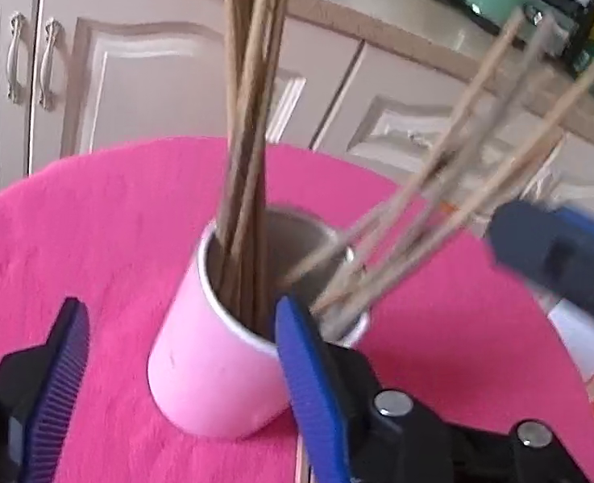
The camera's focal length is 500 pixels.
So how much further back is the round pink table located at x=31, y=290 than the pink cup located at x=217, y=383, then?
(A) 8.9 centimeters
(B) 5.1 centimeters
(B) 5.1 centimeters
which one is more distant the spot at pixel x=365, y=183 or the spot at pixel x=359, y=306
(A) the spot at pixel x=365, y=183
(B) the spot at pixel x=359, y=306
(A) the spot at pixel x=365, y=183
Range to the spot at pixel x=232, y=364?
(A) 10.3 centimeters
(B) 5.6 centimeters
(C) 3.1 centimeters
(D) 18.9 centimeters
(D) 18.9 centimeters
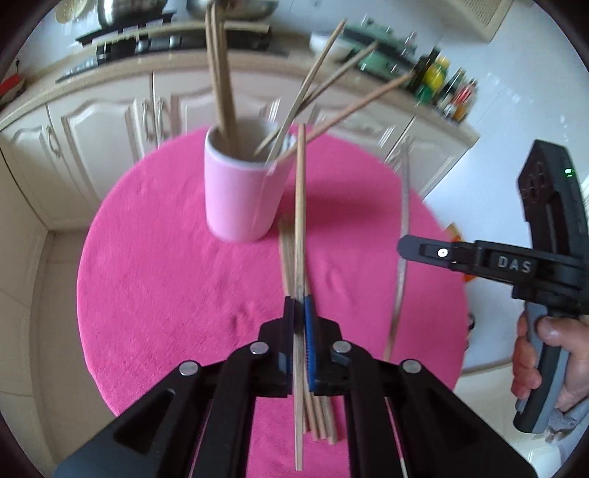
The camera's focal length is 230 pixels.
which one is more distant the spot at pixel x=337, y=299 or the pink cup located at x=241, y=199
(A) the pink cup located at x=241, y=199
(B) the spot at pixel x=337, y=299
(B) the spot at pixel x=337, y=299
Range to the spot at pixel x=206, y=343?
(A) 17.5 centimeters
(B) 11.6 centimeters
(A) 17.5 centimeters
